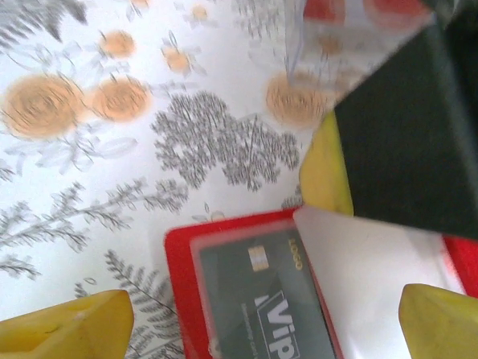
<question>In the wrist cam view, is the dark card located at (267, 315) up or down from where the gripper points, and by how much?
[1] down 0.042 m
[2] up 0.042 m</question>
<answer>1</answer>
<question>How far ahead along the tool axis is the dark card located at (267, 315) from the TCP?
[1] 0.033 m
[2] 0.056 m</question>
<answer>1</answer>
